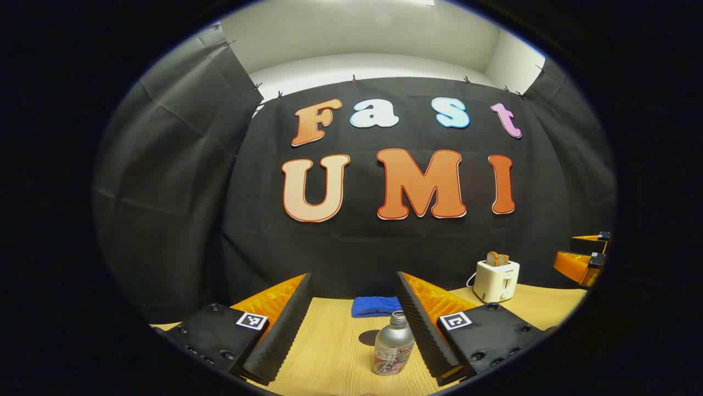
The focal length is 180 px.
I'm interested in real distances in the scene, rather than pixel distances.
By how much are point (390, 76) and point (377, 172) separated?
0.964 metres

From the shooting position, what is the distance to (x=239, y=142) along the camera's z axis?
33.69 inches

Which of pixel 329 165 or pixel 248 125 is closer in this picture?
pixel 329 165

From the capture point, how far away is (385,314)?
49.4cm

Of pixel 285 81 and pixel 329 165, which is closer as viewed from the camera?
pixel 329 165

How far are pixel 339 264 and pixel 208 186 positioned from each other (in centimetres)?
69.2

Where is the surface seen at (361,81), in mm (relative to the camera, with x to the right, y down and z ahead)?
(66, -900, 921)

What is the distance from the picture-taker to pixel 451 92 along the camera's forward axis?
749 millimetres

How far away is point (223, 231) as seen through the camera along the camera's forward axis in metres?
0.655

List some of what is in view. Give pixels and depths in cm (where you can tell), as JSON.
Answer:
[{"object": "silver water bottle", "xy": [393, 344]}, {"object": "folded blue cloth", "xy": [376, 306], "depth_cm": 52.3}, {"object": "wooden table", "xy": [335, 352]}, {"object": "white toaster", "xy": [496, 278]}]

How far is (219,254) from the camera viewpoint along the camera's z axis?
59.4cm

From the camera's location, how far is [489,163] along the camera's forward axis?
1.964 ft

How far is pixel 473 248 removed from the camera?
0.590 metres

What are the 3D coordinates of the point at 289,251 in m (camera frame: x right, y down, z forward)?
(-0.251, 0.232, 0.655)

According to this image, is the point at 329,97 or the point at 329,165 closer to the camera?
the point at 329,165

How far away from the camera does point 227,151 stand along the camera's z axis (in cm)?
74.5

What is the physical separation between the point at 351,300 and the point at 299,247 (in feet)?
1.069

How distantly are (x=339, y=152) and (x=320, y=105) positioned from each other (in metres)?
0.457
